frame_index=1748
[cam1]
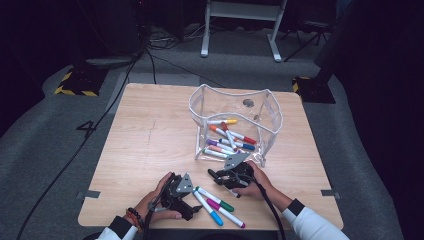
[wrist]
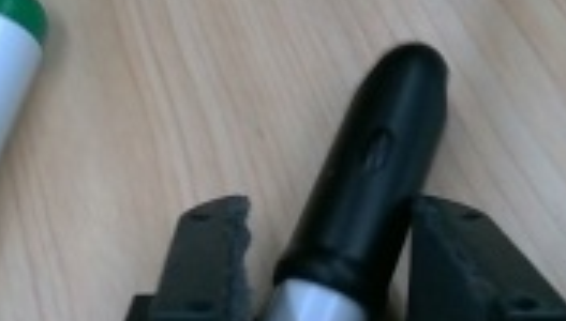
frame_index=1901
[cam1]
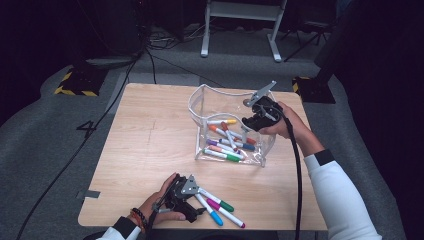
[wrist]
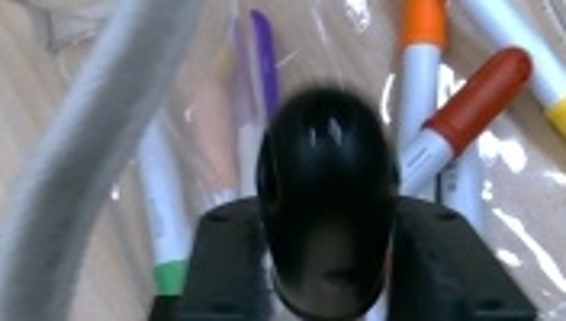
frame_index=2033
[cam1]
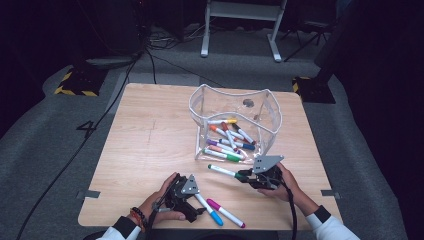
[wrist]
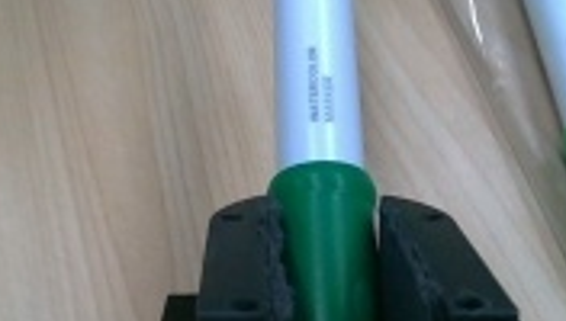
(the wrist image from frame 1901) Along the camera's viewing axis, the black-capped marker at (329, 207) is 8.6cm out.
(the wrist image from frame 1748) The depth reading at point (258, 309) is 9.5cm.
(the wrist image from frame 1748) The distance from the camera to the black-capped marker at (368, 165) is 9.4cm.
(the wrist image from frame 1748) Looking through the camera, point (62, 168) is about 12.2cm away.
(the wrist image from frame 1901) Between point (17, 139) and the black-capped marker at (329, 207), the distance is 21.5cm.
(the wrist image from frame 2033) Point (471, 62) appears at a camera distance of 19.6cm.
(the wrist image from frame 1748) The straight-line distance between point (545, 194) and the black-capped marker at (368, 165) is 4.3cm.
